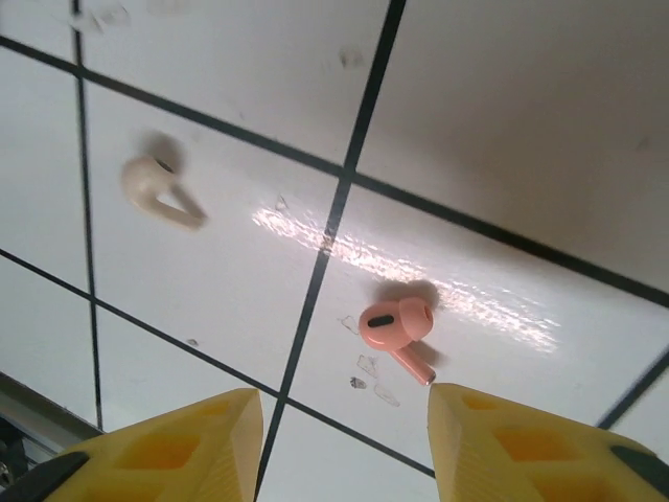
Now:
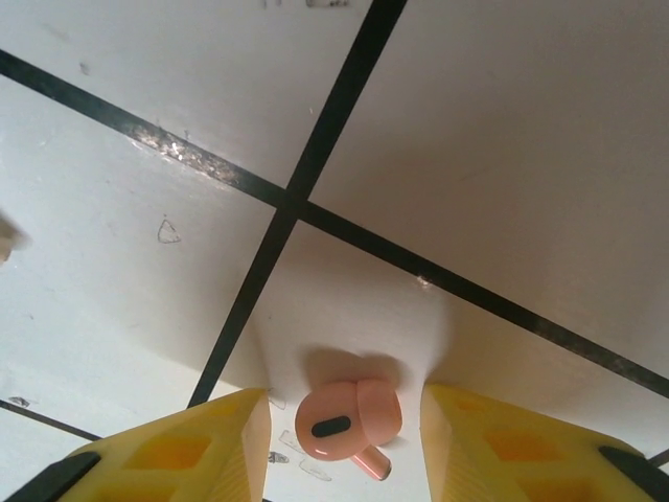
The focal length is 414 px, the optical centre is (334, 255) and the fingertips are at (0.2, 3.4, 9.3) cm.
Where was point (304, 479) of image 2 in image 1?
[379, 405]
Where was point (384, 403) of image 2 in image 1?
[417, 308]
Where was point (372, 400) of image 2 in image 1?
[408, 306]
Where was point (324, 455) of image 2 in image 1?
[379, 345]
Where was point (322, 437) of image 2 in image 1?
[374, 327]
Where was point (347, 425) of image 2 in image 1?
[391, 320]
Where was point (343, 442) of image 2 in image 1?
[390, 335]
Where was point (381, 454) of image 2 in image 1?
[425, 365]
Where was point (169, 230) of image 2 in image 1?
[282, 202]
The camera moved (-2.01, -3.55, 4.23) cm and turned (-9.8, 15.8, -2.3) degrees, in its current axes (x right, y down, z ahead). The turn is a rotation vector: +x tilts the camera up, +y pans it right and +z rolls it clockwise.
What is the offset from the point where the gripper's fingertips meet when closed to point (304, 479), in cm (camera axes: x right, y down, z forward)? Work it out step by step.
Same point in image 1: (379, 405)
Lens distortion: small
Without the rotation = (379, 405) rotated by (9.8, -15.8, 2.3) degrees = (260, 329)
Shift in y = 329 - 479 = -150 px
Pixels from centre = 329 - 255 = 74 px
Depth = (focal length · move down - pixels from centre · move ahead) / shift = (414 · (-3.55) - 74 · 4.23) / (-150) = (-1469.7 - 313.02) / (-150) = -1782.72 / (-150) = 11.9 cm
Right of the camera = (x - centre x) · depth / focal length = (304 - 334) · 11.9 / 414 = -0.9 cm
Down from the camera = (y - centre y) · depth / focal length = (479 - 255) · 11.9 / 414 = 6.4 cm
Offset = (right, down, depth) - fingertips = (-0.9, 6.4, 11.9) - (0.2, 3.4, 9.3) = (-1.1, 3.0, 2.6) cm
Between the fingers? no
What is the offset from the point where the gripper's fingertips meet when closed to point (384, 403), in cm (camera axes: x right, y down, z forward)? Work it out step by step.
Same point in image 1: (417, 308)
Lens distortion: small
Without the rotation = (417, 308) rotated by (9.8, -15.8, 2.3) degrees = (301, 237)
Shift in y = 237 - 403 = -166 px
Pixels from centre = 237 - 255 = -18 px
Depth = (focal length · move down - pixels from centre · move ahead) / shift = (414 · (-3.55) - (-18) · 4.23) / (-166) = (-1469.7 - (-76.14)) / (-166) = -1393.56 / (-166) = 8.4 cm
Right of the camera = (x - centre x) · depth / focal length = (384 - 334) · 8.4 / 414 = 1.0 cm
Down from the camera = (y - centre y) · depth / focal length = (403 - 255) · 8.4 / 414 = 3.0 cm
Offset = (right, down, depth) - fingertips = (1.0, 3.0, 8.4) - (0.2, 3.4, 9.3) = (0.8, -0.4, -0.9) cm
Between the fingers? yes
